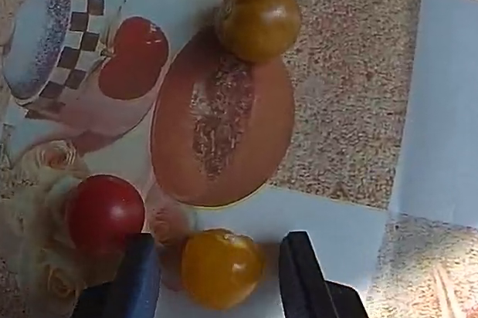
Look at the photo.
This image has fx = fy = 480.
1. If one person said the yellow tomato near (222, 265) is left of the red tomato near (106, 213) and another said the red tomato near (106, 213) is left of the yellow tomato near (222, 265), which claim would be right, the second claim or the first claim?
the second claim
2. If something were placed exactly halfway between the red tomato near (106, 213) and the yellow tomato near (222, 265), would it appear to the right of the red tomato near (106, 213)?
yes
